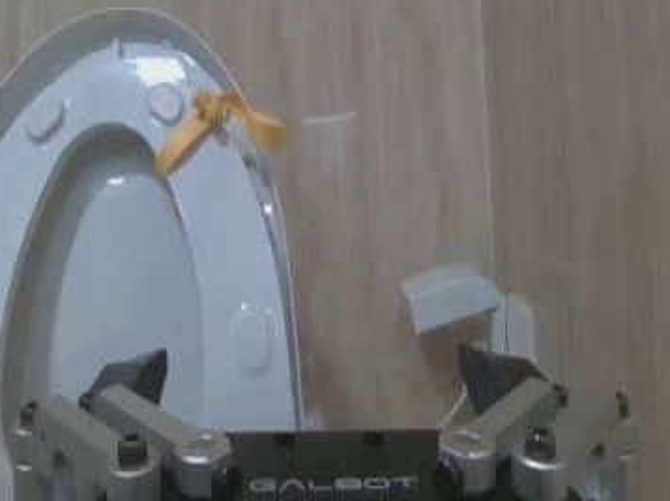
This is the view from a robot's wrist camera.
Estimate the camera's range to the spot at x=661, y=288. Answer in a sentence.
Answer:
Relative to the camera, the spot at x=661, y=288 sits at a depth of 20 inches.
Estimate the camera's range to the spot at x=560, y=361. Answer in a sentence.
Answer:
Relative to the camera, the spot at x=560, y=361 sits at a depth of 29 inches.
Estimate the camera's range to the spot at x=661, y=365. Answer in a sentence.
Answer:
Relative to the camera, the spot at x=661, y=365 sits at a depth of 21 inches.
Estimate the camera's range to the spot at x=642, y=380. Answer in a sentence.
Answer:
Relative to the camera, the spot at x=642, y=380 sits at a depth of 22 inches.
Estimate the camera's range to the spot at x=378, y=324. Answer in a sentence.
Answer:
Relative to the camera, the spot at x=378, y=324 sits at a depth of 37 inches.
